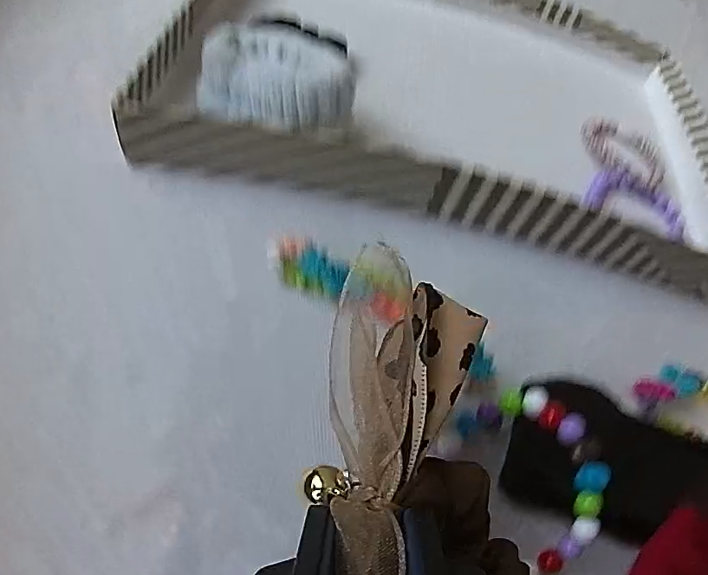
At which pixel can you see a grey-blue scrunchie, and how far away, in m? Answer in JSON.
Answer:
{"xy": [277, 76], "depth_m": 0.223}

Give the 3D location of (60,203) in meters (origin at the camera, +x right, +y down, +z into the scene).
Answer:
(-0.138, -0.045, 0.224)

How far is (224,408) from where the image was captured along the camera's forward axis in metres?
0.187

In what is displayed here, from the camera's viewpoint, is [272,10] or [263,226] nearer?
[263,226]

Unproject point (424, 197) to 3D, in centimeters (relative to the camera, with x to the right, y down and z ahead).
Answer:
(3.1, -4.1, 23.7)

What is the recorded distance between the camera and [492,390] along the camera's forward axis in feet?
0.678

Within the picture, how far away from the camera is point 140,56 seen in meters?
0.288

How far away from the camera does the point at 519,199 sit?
0.742 feet

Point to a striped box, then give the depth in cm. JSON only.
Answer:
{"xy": [503, 219], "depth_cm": 23.9}

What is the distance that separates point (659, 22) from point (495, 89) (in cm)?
27.5

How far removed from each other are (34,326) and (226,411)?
0.091m

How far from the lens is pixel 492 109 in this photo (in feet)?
0.998

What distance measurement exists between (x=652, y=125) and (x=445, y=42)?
0.163m

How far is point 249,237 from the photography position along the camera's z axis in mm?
227

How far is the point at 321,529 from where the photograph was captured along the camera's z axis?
0.321 ft

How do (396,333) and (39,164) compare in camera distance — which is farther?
(39,164)

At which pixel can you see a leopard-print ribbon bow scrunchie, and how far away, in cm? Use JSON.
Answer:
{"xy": [399, 366], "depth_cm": 13.1}

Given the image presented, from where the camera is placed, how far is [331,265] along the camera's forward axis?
0.209m

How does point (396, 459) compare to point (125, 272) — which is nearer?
point (396, 459)

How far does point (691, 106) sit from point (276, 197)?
0.300 meters
